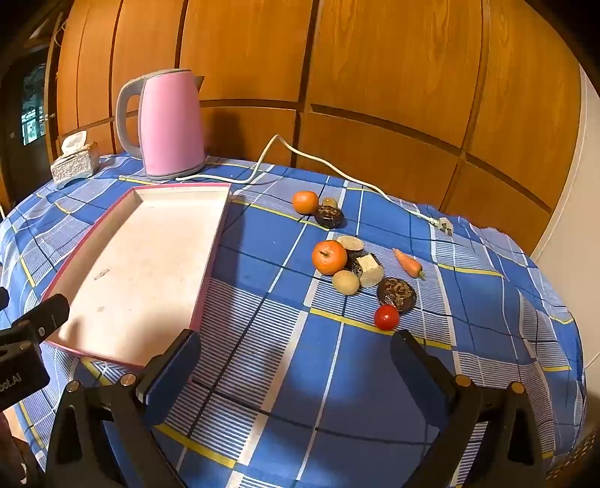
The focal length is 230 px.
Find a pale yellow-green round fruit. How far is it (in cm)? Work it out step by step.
Pixel: (347, 282)
Edges: (334, 274), (357, 290)
Size in pixels = √((357 − 334)² + (290 − 274)²) = 28 px
Physical size ≈ 3.0 cm
Depth = focal length × physical size ÷ size in pixels = 230 × 3.0 ÷ 28 = 24.6 cm
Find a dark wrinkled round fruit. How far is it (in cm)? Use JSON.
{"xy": [394, 292], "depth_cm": 22.6}
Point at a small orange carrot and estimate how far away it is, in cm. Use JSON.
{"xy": [409, 263], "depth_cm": 28.4}
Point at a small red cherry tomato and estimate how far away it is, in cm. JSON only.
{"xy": [386, 315], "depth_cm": 20.4}
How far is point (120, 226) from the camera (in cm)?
27.6
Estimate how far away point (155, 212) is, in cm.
31.1
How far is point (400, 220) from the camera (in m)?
0.373
